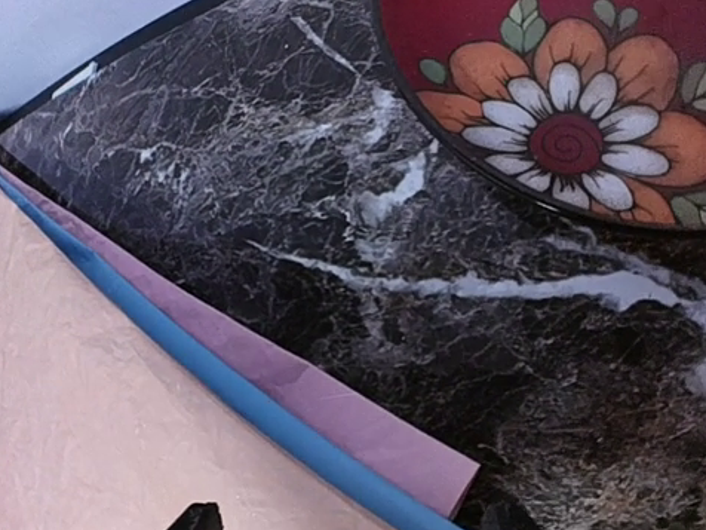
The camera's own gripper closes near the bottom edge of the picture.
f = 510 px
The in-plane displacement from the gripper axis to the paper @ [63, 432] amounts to 127 millimetres left and 59 millimetres down.
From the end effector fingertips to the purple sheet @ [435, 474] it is 36 millimetres.
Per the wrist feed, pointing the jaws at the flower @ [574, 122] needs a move up.
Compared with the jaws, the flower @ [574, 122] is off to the right.
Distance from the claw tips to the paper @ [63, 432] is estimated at 161 millimetres.
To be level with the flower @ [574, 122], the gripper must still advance 56 millimetres.
